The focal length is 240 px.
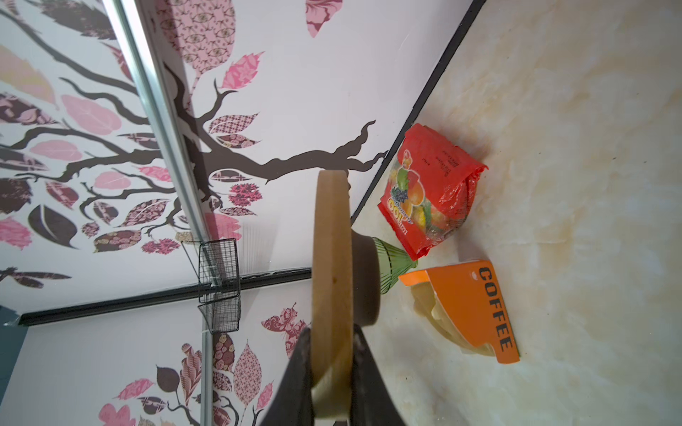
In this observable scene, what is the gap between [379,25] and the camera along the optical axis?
359 mm

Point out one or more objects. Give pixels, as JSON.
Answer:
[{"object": "round wooden lid", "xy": [331, 257]}]

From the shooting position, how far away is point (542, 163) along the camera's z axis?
0.843 ft

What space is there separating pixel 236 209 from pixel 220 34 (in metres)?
0.388

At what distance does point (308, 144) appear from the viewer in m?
0.513

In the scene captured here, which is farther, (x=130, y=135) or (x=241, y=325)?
(x=241, y=325)

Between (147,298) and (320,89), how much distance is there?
885 millimetres

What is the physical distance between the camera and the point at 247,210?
0.632m

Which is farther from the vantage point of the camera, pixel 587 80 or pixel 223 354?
pixel 223 354

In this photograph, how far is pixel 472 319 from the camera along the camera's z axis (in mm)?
268

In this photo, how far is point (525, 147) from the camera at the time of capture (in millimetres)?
271

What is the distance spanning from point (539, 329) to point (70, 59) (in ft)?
2.083

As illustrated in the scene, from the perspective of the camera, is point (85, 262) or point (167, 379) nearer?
point (85, 262)

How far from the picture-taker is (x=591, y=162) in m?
0.220

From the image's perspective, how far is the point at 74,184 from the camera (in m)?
0.430

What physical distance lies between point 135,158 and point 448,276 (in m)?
0.529

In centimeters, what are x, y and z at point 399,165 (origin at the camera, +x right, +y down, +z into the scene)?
(11.4, -5.8, 40.2)

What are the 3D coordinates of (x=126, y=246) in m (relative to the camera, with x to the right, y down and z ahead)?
(-0.521, 0.107, 0.606)
